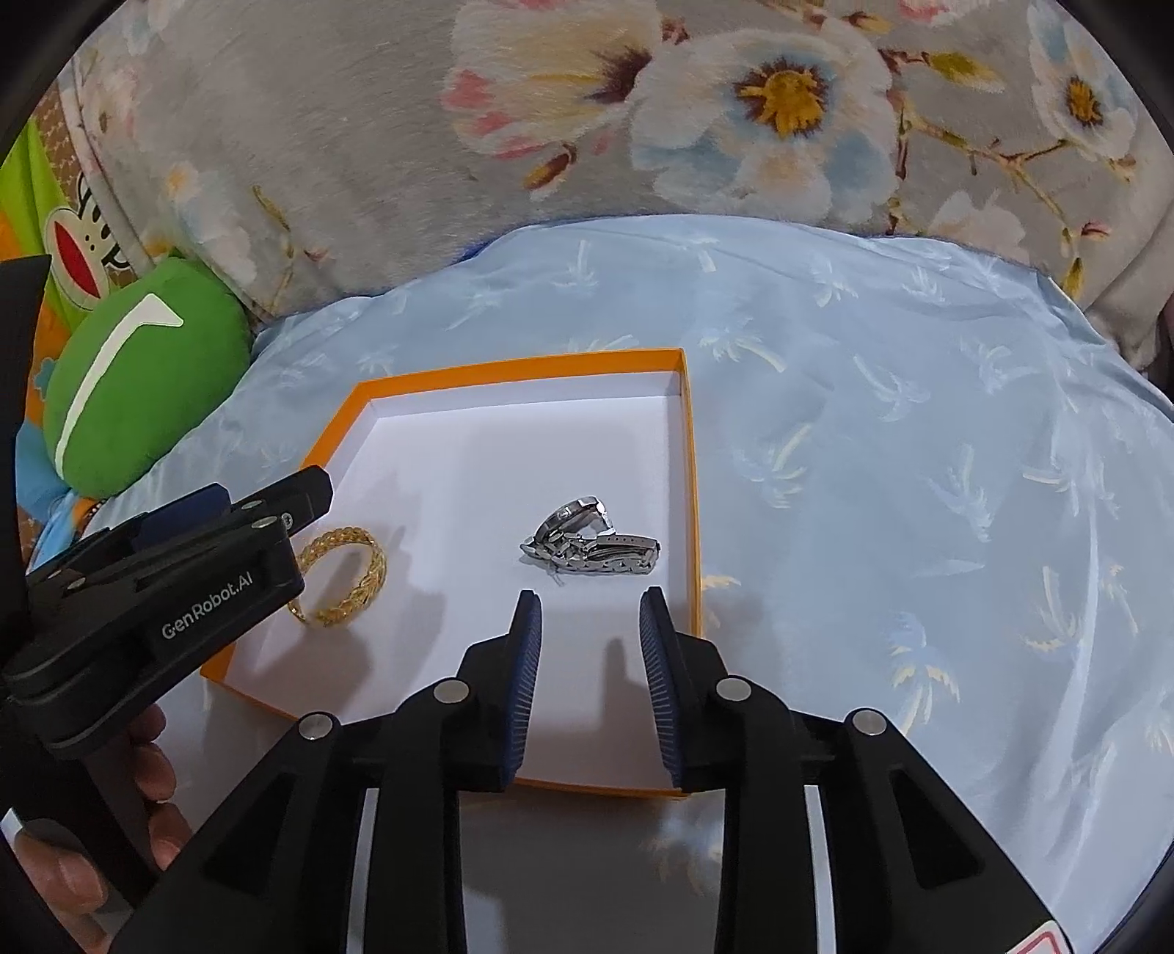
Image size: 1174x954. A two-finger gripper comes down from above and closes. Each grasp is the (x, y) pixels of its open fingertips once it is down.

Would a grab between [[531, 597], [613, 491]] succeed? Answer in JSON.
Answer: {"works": true}

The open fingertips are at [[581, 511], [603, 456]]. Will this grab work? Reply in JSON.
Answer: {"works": false, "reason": "finger_hits_object"}

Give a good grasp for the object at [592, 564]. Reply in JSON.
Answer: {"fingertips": [[502, 561], [663, 520]]}

